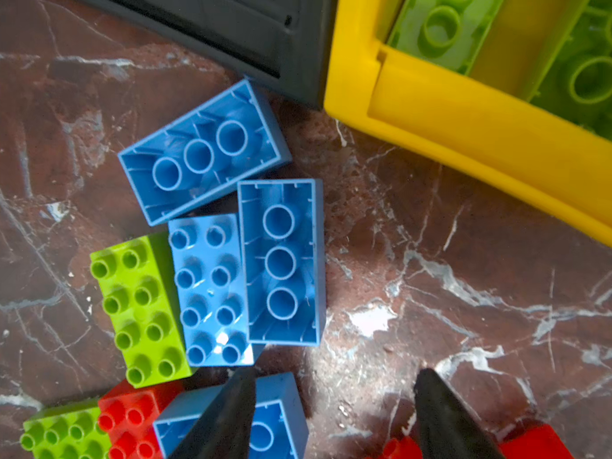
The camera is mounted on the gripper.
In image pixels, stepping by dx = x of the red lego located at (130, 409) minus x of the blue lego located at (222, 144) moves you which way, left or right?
left
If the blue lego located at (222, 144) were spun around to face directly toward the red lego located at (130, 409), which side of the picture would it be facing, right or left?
left
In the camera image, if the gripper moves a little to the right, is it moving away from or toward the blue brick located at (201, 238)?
away from
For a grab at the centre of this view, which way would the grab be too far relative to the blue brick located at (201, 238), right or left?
right
